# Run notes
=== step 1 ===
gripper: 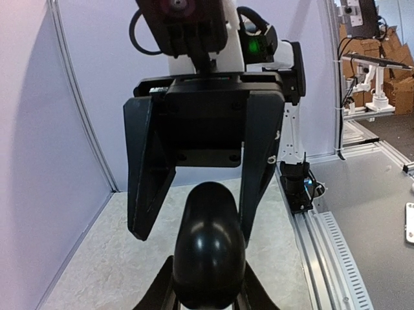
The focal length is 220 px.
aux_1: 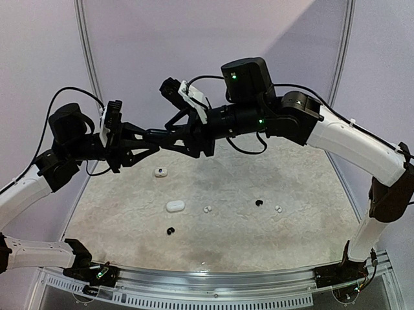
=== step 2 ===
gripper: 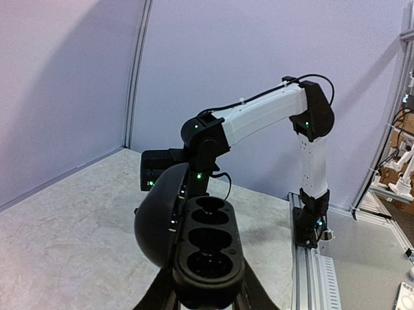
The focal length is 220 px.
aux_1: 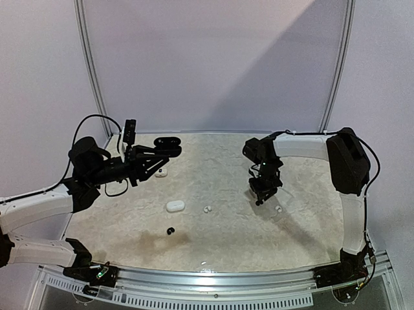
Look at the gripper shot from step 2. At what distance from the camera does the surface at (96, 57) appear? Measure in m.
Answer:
0.633 meters
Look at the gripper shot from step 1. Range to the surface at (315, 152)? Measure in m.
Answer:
0.837 meters
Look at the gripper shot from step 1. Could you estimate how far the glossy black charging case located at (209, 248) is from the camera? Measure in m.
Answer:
0.070 meters
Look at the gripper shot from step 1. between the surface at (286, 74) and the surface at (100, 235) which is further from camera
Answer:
the surface at (100, 235)
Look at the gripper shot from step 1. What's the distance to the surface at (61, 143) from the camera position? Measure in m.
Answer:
0.710 meters
